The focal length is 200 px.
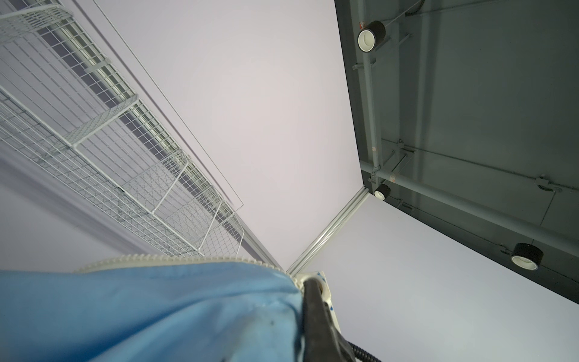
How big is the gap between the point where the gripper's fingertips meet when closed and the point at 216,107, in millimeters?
437

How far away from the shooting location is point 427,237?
2.644 ft

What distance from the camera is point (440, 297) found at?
2.214 feet

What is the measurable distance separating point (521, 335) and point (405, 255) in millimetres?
329

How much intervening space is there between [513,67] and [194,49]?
2534 millimetres

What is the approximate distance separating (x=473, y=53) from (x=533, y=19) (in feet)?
1.244

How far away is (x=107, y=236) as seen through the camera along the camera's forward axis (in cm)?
42.5

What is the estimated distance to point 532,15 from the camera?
149.8cm

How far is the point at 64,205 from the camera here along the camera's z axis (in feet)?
1.208

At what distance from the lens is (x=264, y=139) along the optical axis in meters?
0.551

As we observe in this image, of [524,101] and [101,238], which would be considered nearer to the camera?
[101,238]

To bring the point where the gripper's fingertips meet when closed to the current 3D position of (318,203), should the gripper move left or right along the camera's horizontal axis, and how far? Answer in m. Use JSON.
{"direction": "right", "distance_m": 0.102}

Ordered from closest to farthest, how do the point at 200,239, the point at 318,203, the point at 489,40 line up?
the point at 200,239 → the point at 318,203 → the point at 489,40

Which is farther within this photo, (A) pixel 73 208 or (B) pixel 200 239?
(B) pixel 200 239

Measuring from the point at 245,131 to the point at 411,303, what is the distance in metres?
0.743

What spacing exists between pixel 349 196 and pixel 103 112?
0.871 m

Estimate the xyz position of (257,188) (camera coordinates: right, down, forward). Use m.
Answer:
(-0.105, 0.028, 0.591)

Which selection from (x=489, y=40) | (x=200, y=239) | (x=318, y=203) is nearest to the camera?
(x=200, y=239)

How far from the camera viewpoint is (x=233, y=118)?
1.571 ft

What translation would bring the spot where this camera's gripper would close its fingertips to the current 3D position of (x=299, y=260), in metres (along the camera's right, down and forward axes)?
(0.029, 0.272, 0.763)

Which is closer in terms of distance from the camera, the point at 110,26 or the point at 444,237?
the point at 110,26

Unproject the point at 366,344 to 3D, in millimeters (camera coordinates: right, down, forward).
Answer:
(234, 495, 648)

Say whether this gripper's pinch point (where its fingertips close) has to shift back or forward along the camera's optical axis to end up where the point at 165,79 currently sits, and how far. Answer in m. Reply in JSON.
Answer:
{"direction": "forward", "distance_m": 0.280}

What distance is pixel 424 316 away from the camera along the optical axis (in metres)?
0.654

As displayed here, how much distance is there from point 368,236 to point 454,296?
321mm

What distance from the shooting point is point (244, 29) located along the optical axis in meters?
0.428

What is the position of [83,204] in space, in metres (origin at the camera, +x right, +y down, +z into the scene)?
(-0.400, 0.047, 0.385)
